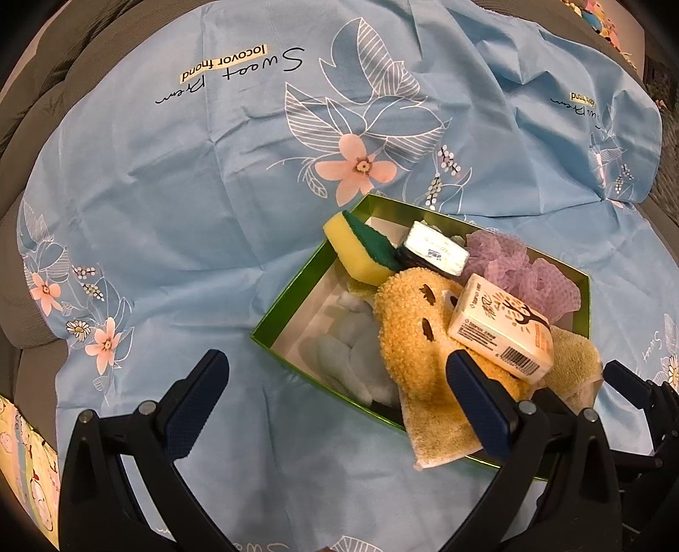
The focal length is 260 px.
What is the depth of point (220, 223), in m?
0.279
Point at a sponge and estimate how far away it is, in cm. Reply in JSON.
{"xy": [364, 252], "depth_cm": 21.0}
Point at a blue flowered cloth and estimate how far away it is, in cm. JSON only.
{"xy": [189, 184], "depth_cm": 24.4}
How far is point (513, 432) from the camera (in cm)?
5.6
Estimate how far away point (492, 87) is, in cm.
20.6
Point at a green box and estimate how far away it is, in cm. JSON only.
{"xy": [302, 301], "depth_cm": 24.8}
